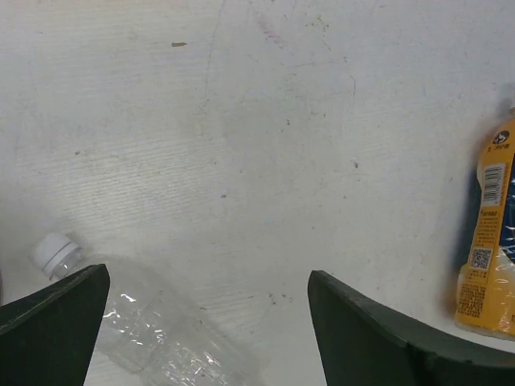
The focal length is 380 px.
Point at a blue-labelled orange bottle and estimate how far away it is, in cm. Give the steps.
Pixel: (496, 248)
Opposite edges: (490, 138), (490, 332)
Span in the image = 332 - 138 = 194 px
Physical span ≈ 16.5 cm
Distance from the camera = focal length * physical span / span in the image = 380 * 16.5 / 194 = 32.3 cm
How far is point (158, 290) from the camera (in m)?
0.32
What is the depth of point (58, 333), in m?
0.11
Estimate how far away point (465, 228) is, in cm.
34.8
